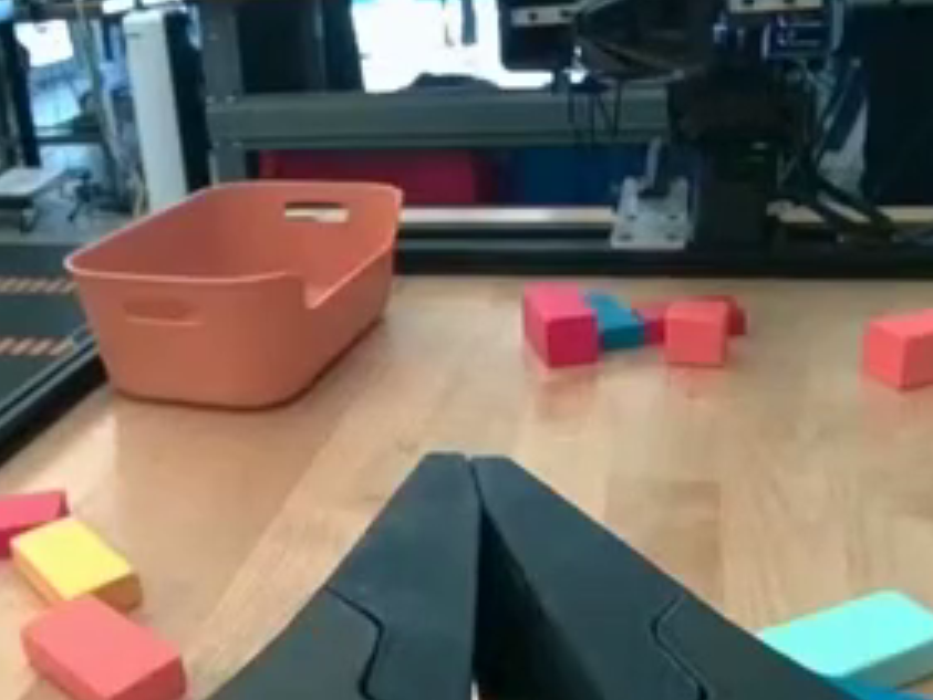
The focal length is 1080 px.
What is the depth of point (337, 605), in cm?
7.3
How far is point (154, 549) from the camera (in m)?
0.46
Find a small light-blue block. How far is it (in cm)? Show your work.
Location: (878, 641)
Endpoints: (847, 605), (873, 684)
Apparent size = √((873 − 847)² + (684 − 605)²) = 83 px
Physical size ≈ 2.8 cm
Distance = focal length × physical size / apparent size = 1080 × 2.8 / 83 = 36.4 cm
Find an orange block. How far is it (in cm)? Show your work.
Location: (94, 651)
Endpoints: (75, 697), (134, 621)
Apparent size = √((134 − 75)² + (697 − 621)²) = 96 px
Physical size ≈ 3.2 cm
Distance = focal length × physical size / apparent size = 1080 × 3.2 / 96 = 36.0 cm
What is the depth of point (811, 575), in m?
0.40
